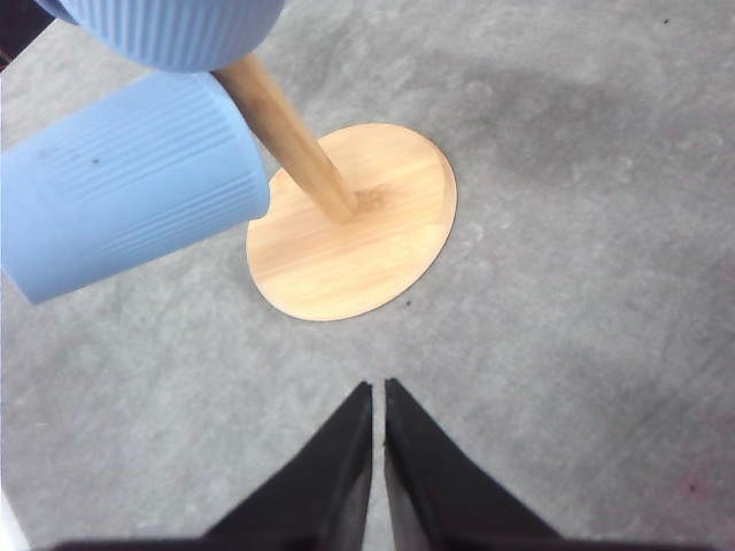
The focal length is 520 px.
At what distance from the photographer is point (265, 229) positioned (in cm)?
35.8

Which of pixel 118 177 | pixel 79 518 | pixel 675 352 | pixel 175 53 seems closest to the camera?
pixel 175 53

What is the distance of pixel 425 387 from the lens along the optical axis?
10.74 inches

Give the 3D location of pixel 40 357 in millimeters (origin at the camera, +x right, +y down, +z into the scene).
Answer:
(-261, 65, 405)

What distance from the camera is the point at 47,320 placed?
423 mm

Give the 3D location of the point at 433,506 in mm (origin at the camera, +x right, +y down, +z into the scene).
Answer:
(8, 33, 73)

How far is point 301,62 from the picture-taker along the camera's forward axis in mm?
464

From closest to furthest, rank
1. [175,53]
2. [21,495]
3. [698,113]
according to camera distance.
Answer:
[175,53]
[698,113]
[21,495]

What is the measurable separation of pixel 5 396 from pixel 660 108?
495mm

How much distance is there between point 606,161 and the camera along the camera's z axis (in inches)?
11.66

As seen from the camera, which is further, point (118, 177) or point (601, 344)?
point (601, 344)

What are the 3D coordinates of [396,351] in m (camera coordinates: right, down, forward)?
(0.011, 0.043, 0.289)

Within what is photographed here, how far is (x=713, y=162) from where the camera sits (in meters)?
0.271

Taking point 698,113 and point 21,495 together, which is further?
point 21,495

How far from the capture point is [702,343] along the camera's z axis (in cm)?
23.3

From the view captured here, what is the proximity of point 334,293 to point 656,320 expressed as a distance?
0.559ft

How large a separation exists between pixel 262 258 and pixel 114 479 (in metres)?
0.163

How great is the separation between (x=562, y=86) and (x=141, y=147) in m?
0.258

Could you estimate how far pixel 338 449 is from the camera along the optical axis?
3.54 inches

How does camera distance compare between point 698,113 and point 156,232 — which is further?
point 698,113

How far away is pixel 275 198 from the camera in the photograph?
14.52 inches

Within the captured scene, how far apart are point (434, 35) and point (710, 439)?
335 millimetres

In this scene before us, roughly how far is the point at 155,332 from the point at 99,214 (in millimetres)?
185
